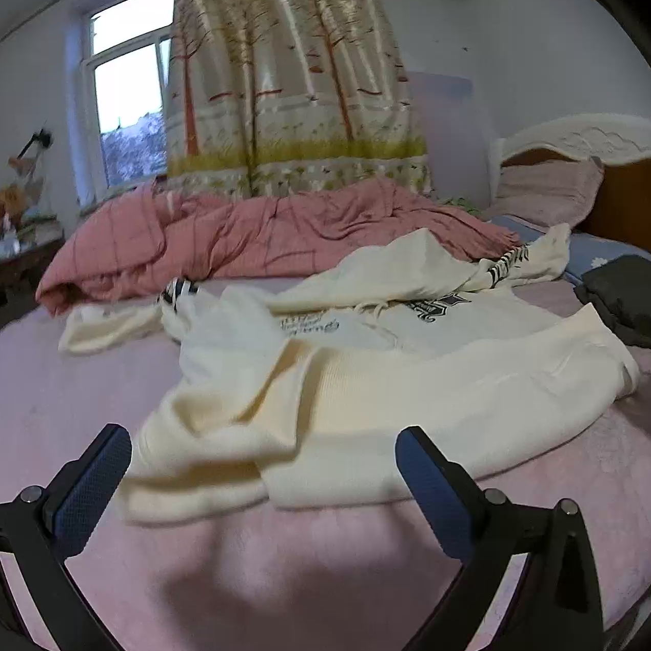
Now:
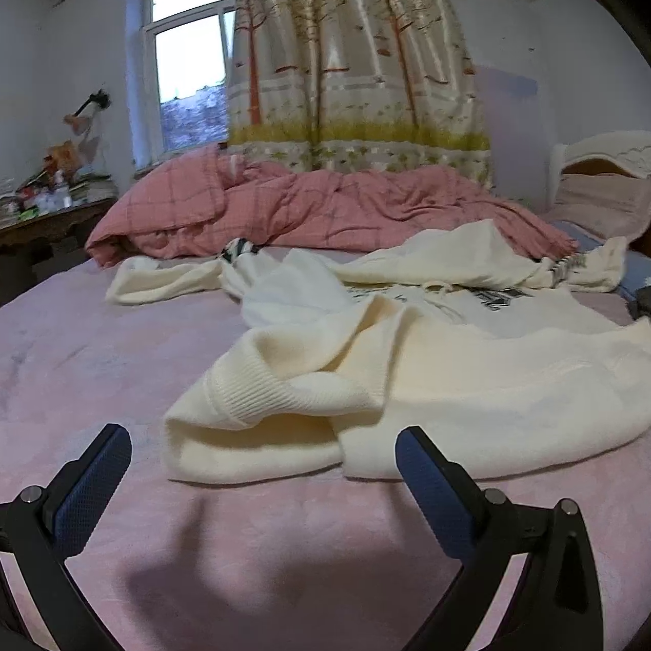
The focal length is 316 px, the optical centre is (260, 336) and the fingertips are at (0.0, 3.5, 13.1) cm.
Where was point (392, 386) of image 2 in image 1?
[312, 423]
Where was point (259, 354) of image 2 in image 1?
[177, 415]
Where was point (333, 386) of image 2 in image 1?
[243, 436]
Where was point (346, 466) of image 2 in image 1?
[272, 499]
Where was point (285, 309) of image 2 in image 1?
[218, 353]
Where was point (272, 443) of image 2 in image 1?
[206, 485]
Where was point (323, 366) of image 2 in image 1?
[241, 415]
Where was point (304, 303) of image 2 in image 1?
[237, 343]
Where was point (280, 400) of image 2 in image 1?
[197, 454]
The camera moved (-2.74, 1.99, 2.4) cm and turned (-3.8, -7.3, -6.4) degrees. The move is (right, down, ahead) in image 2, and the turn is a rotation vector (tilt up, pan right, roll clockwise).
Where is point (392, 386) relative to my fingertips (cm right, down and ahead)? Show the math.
Match in image 1: (312, 423)
Lens distortion: too large to triangulate
Depth ~ 19.3 cm
Right of the camera ~ 8.7 cm
Down from the camera ~ 3.3 cm
From the fingertips = (right, down, depth) - fingertips = (8.7, 3.3, 19.3) - (0.0, 3.5, 13.1) = (8.7, -0.2, 6.2) cm
Between the fingers? no
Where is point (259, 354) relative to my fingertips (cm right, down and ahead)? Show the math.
Match in image 1: (177, 415)
Lens distortion: too large to triangulate
Depth ~ 14.9 cm
Right of the camera = (x - centre x) * depth / focal length = (259 - 260) * 14.9 / 316 = 0.0 cm
Down from the camera = (y - centre y) * depth / focal length = (354 - 336) * 14.9 / 316 = 0.8 cm
From the fingertips = (right, down, depth) - fingertips = (0.0, 0.8, 14.9) - (0.0, 3.5, 13.1) = (0.0, -2.7, 1.8) cm
Between the fingers? no
